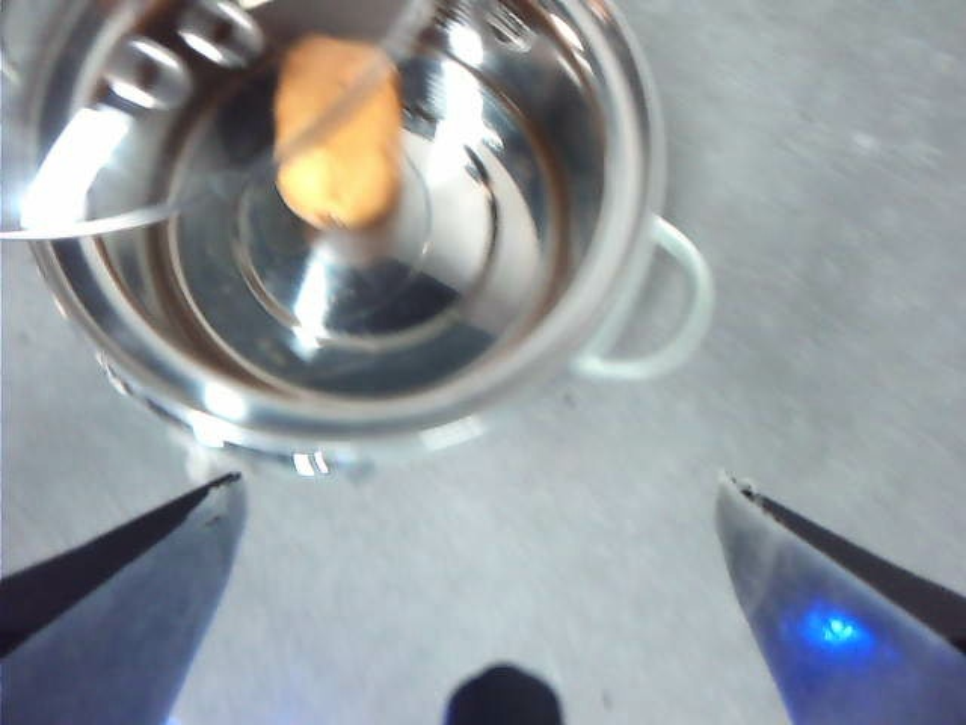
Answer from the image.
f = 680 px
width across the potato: 5 cm
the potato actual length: 8 cm
